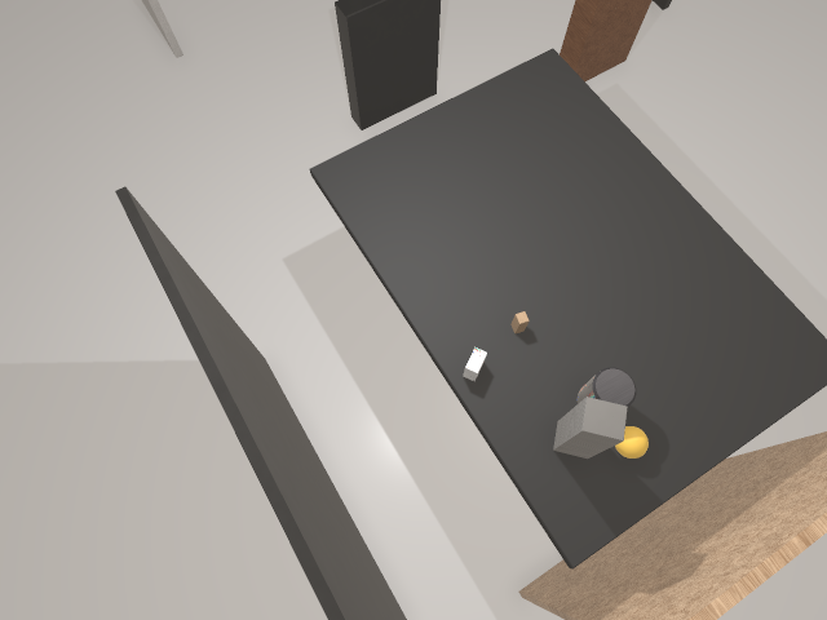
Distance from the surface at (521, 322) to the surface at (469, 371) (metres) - 0.14 metres
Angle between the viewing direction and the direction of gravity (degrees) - 22 degrees
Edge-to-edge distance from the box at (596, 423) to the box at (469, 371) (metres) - 0.17 metres
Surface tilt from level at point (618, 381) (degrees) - 0 degrees
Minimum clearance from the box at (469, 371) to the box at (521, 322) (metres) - 0.08 metres
